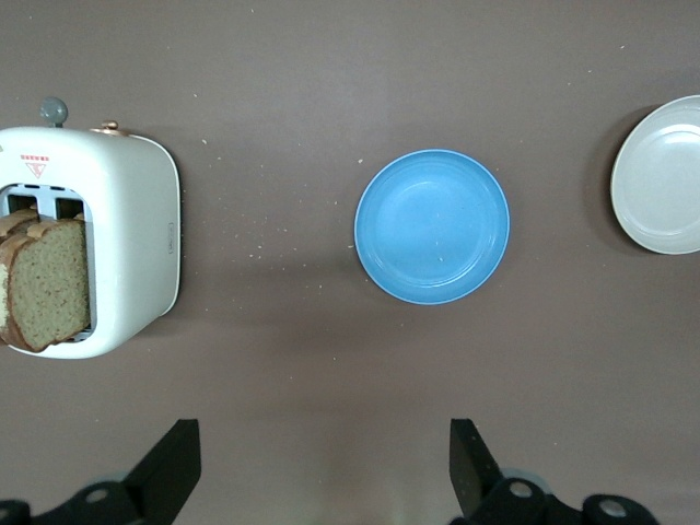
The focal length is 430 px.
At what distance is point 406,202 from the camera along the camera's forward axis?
0.547 m

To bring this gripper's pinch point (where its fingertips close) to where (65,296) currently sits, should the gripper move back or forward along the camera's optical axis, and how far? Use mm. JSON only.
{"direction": "forward", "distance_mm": 221}

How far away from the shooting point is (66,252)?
0.380 meters

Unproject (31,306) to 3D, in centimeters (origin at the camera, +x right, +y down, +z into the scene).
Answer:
(-26.8, 3.3, 34.9)

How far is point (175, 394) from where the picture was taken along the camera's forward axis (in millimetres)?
606

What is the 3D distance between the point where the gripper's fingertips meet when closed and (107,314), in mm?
337

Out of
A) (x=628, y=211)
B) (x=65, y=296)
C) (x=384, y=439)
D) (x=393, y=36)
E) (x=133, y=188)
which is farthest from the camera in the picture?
(x=384, y=439)

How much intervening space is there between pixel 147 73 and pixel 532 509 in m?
0.581

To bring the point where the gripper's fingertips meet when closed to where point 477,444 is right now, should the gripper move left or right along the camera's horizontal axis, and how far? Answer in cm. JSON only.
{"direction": "right", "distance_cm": 4.8}

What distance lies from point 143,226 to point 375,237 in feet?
0.894

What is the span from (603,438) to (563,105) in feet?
1.614

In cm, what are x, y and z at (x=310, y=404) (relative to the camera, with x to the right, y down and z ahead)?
(-6.3, 20.0, 61.6)

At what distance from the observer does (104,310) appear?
40.8 cm

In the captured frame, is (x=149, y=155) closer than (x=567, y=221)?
Yes

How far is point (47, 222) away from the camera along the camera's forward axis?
0.373 meters

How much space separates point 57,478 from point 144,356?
0.815 ft

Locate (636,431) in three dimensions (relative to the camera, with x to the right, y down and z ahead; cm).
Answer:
(43.1, 25.1, 64.1)

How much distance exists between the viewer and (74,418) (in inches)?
24.00

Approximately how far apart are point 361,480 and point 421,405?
156 mm

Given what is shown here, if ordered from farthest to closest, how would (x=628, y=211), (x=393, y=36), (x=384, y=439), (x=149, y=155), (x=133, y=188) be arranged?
(x=384, y=439) > (x=628, y=211) > (x=393, y=36) > (x=149, y=155) > (x=133, y=188)

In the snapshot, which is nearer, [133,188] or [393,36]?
[133,188]

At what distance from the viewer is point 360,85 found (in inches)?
20.47

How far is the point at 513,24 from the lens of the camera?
1.673ft

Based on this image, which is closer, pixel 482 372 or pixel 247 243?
pixel 247 243

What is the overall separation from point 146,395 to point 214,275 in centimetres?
21.0

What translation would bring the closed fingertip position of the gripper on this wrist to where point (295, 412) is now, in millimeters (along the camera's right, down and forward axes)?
(-74, 151, 455)

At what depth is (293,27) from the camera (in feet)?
1.649
